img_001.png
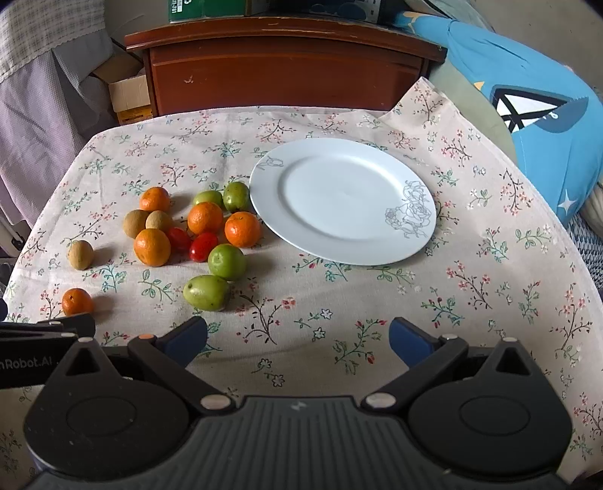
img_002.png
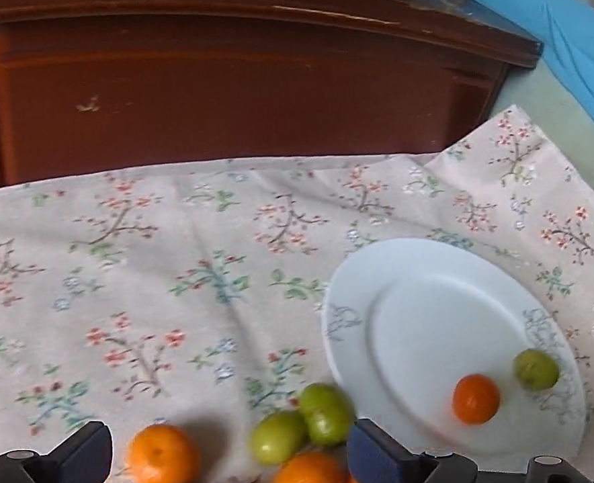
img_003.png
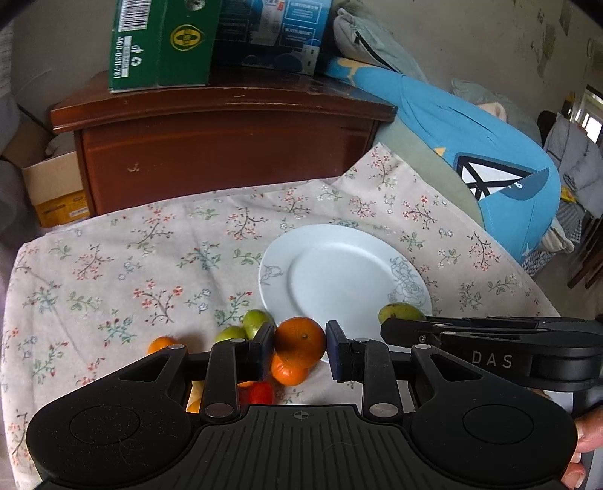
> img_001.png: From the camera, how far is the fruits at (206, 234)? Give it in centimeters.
That's 23.4 centimeters.
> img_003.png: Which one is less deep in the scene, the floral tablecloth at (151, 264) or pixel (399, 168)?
It's the floral tablecloth at (151, 264).
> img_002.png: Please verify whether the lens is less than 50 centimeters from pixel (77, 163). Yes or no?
yes
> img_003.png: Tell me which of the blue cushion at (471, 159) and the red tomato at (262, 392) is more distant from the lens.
The more distant is the blue cushion.
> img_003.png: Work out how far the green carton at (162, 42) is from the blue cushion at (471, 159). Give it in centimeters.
Looks like 40.3 centimeters.
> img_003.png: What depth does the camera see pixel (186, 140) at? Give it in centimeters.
The depth is 30.2 centimeters.
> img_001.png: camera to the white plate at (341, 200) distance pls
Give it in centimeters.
It's about 29.3 centimeters away.
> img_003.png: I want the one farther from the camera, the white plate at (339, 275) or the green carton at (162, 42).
Probably the white plate.
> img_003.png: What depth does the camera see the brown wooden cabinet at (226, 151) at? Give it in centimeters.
34.2 centimeters.
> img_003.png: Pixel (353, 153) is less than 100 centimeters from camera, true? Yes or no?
yes
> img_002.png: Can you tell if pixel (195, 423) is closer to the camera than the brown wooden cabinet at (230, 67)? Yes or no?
yes
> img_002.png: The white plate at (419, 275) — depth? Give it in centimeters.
Roughly 36.2 centimeters.
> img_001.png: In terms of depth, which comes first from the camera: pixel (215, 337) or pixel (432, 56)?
Pixel (215, 337) is closer.
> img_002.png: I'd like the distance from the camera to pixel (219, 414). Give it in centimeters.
Estimated at 24.4 centimeters.
